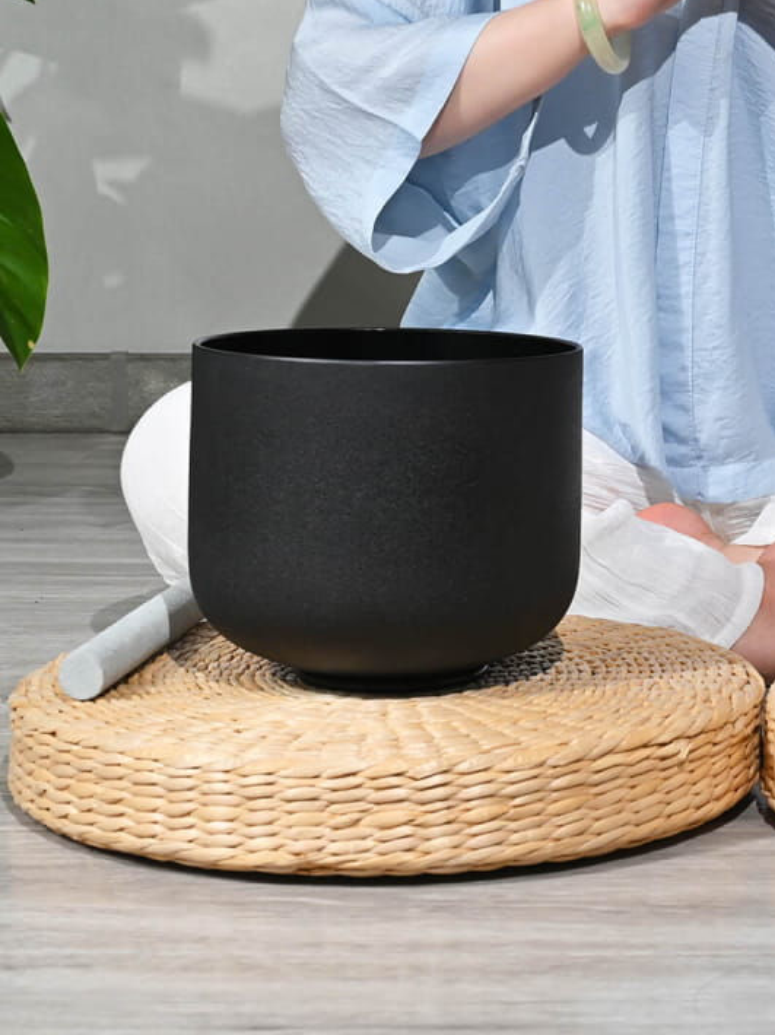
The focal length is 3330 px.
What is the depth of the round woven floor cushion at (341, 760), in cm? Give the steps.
Edge pixels: (9, 755), (759, 746)
Real span: about 37.1 cm
Span in pixels = sqrt((759 - 9)^2 + (755 - 746)^2) = 750 px
Depth = focal length * real span / span in pixels = 3330 * 37.1 / 750 = 164.7 cm
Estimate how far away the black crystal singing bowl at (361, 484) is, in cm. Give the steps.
Edge pixels: (187, 504), (581, 504)
Real span: about 19.7 cm
Span in pixels = 581 - 187 = 394 px
Depth = focal length * real span / span in pixels = 3330 * 19.7 / 394 = 166.5 cm
